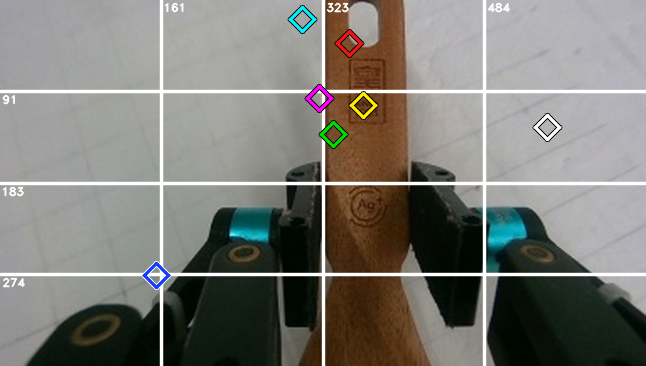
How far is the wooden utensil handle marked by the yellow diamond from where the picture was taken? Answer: About 94 millimeters from the camera.
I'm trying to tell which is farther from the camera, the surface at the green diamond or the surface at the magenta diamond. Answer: Farther: the surface at the magenta diamond
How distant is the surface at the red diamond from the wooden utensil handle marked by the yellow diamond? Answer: Just about 18 millimeters.
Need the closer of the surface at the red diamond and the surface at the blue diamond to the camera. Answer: Looks like the surface at the red diamond.
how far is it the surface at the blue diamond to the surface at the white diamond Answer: It comes to 158 millimeters.
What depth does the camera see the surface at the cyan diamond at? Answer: I'd say 162 millimeters.
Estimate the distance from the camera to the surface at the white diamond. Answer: 143 millimeters from the camera.
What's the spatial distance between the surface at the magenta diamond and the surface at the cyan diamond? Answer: roughly 41 millimeters
